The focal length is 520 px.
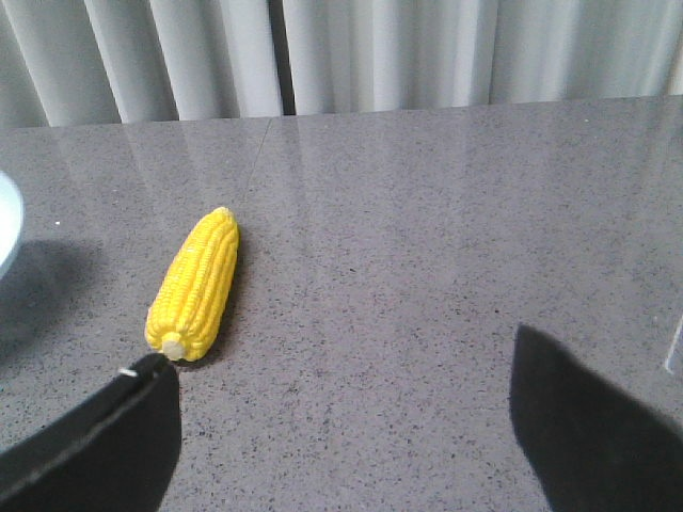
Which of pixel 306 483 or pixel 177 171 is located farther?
pixel 177 171

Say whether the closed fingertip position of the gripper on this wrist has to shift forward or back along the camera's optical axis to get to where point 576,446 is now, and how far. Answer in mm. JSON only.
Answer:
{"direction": "back", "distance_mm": 27}

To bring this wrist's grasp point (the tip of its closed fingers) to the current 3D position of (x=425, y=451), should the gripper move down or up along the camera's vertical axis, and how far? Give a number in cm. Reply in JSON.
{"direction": "down", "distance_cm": 9.3}

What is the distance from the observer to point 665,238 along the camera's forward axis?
0.47 metres

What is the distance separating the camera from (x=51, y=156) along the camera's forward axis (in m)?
0.70

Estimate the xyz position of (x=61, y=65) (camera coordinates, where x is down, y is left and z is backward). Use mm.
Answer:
(-250, 389, -745)

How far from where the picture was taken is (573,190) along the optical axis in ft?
1.79

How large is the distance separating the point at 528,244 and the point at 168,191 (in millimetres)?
392

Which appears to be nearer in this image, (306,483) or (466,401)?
(306,483)

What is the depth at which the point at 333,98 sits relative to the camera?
773mm

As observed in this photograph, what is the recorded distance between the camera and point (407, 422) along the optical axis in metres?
0.33

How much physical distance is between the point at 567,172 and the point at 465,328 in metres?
0.28

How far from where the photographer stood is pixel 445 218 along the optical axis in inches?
20.46

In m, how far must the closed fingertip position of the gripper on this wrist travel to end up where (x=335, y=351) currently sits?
0.28

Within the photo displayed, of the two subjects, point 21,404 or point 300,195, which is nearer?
point 21,404

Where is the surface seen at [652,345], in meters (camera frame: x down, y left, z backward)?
(0.071, -0.221, -0.373)

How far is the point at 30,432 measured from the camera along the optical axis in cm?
34.6

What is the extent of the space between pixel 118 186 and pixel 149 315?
11.95 inches

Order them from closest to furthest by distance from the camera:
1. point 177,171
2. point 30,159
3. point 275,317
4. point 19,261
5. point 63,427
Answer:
point 63,427
point 275,317
point 19,261
point 177,171
point 30,159

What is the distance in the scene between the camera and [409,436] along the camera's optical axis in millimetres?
326

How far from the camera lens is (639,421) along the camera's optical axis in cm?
8.0

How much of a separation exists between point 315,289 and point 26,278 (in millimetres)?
264

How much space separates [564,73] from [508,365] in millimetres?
512

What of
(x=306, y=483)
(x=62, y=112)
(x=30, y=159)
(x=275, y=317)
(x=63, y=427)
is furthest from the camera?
(x=62, y=112)

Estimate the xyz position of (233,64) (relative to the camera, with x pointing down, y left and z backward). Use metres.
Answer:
(-0.253, 0.148, -0.747)

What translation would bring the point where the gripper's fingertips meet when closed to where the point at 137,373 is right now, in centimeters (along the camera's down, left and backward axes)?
(-0.7, 4.1, 1.6)

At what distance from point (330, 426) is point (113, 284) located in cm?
24.5
